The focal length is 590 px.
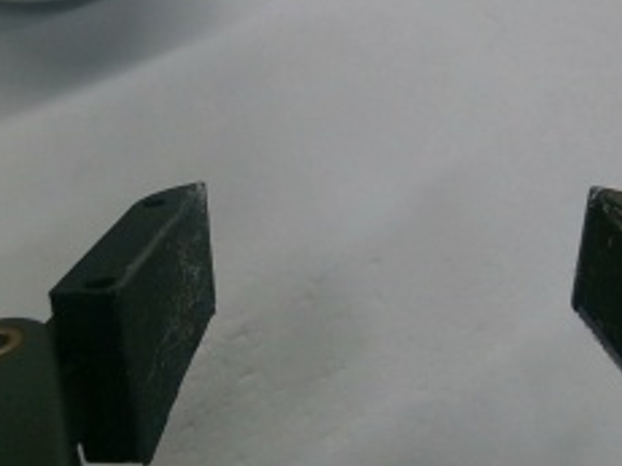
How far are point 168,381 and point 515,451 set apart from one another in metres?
0.083

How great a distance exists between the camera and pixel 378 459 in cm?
12.5

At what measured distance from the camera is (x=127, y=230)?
0.287ft

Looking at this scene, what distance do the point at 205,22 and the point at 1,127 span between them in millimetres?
62

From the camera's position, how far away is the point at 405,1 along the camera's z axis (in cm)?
18.3

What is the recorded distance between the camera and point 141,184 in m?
0.149

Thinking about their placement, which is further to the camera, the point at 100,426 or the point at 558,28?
the point at 558,28

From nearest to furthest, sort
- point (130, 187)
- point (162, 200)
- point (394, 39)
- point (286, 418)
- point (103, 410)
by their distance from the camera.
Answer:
point (103, 410) < point (162, 200) < point (286, 418) < point (130, 187) < point (394, 39)

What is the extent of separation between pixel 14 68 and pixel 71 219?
4.9cm

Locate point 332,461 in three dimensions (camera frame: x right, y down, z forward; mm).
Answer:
(5, 49, 124)

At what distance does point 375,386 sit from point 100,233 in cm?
7.4

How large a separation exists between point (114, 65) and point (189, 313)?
0.095 metres

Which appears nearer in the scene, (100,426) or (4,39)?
(100,426)

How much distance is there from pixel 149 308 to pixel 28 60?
113 millimetres

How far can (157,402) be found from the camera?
83mm

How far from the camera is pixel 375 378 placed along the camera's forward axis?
132 mm

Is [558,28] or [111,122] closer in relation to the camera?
[111,122]

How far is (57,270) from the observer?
0.453 ft

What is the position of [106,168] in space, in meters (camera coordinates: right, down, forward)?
(-0.051, -0.016, 0.150)

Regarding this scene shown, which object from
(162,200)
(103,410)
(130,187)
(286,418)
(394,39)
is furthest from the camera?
(394,39)

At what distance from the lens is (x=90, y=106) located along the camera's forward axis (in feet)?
0.517

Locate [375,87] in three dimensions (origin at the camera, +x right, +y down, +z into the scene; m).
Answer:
(0.019, -0.042, 0.168)

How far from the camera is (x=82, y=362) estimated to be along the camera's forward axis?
0.246 ft
